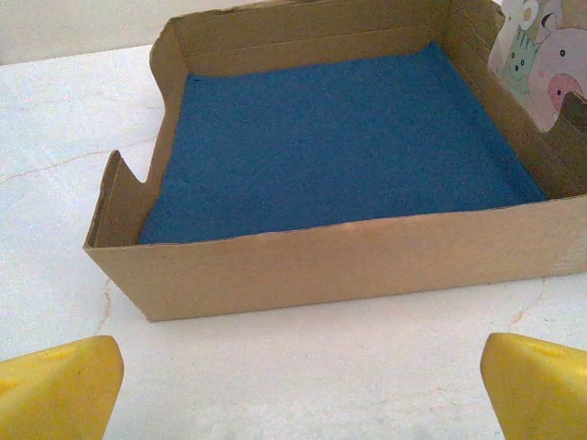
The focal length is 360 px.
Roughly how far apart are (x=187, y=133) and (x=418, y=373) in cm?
20.0

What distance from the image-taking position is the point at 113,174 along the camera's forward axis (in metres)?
0.16

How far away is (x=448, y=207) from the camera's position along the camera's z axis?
0.18 metres

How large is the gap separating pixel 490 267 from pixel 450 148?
9.1 centimetres

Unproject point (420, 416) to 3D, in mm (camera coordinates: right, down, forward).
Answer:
(47, 73, 133)

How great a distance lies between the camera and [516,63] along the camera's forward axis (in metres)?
0.21

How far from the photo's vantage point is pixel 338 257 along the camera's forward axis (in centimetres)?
13.3

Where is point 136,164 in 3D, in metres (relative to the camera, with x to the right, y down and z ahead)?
(-0.107, -0.037, 0.245)

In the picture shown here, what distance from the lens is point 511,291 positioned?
0.522 feet

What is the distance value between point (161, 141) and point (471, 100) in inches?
8.03

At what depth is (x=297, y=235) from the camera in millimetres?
119

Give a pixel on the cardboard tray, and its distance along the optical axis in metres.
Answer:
(339, 260), 0.135 metres

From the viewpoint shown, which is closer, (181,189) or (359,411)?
(359,411)

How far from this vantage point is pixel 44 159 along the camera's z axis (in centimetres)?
25.9

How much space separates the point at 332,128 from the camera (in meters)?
0.23

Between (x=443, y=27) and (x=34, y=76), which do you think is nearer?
(x=443, y=27)

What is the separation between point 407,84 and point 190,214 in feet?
0.58

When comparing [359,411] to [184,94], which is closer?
[359,411]
